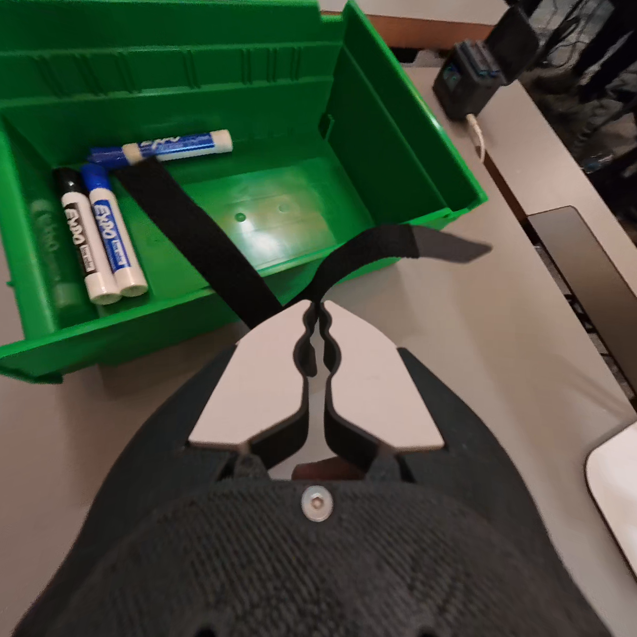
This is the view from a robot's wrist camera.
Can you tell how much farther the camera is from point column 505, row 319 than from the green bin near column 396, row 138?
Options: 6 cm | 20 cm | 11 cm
6 cm
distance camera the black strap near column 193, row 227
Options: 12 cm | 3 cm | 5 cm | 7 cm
12 cm
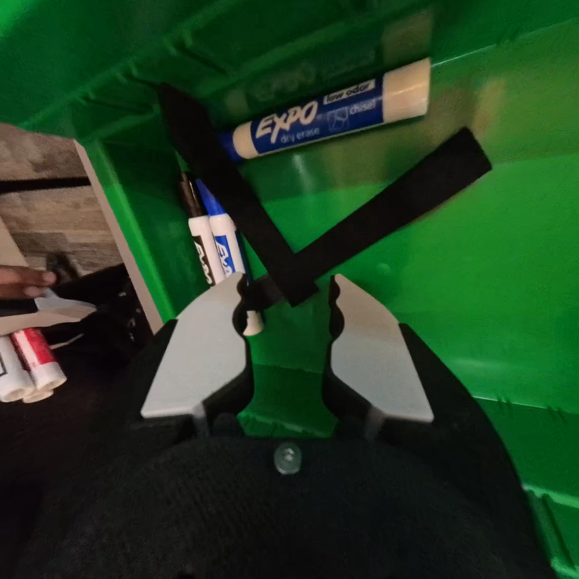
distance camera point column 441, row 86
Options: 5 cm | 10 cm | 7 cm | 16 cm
10 cm
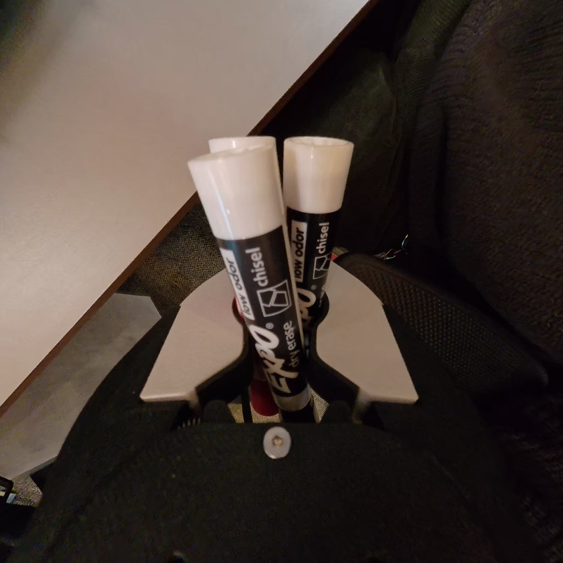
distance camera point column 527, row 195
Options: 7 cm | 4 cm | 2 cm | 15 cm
15 cm
